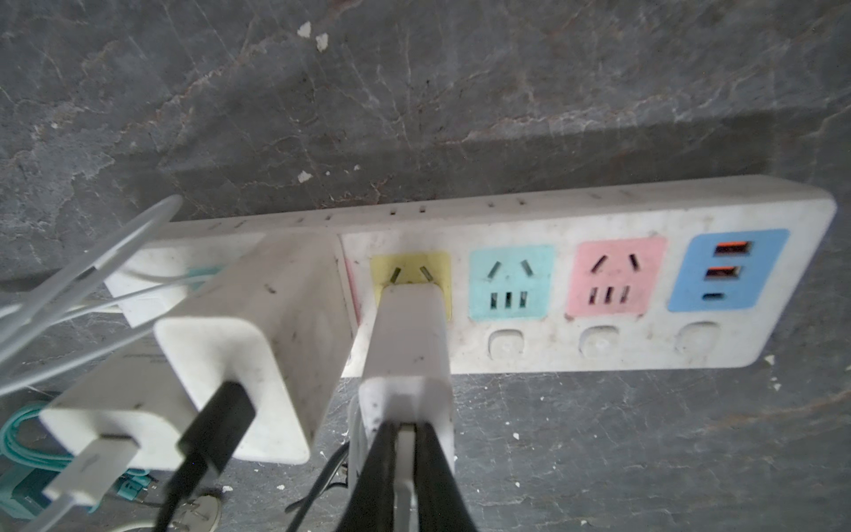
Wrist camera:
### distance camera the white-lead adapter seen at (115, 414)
~8.3 cm

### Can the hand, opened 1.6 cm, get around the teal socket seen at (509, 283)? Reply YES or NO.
NO

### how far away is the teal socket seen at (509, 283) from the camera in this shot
~12.6 cm

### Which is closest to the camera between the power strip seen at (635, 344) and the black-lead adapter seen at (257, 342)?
The black-lead adapter

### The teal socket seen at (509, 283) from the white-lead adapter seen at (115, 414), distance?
~13.5 cm

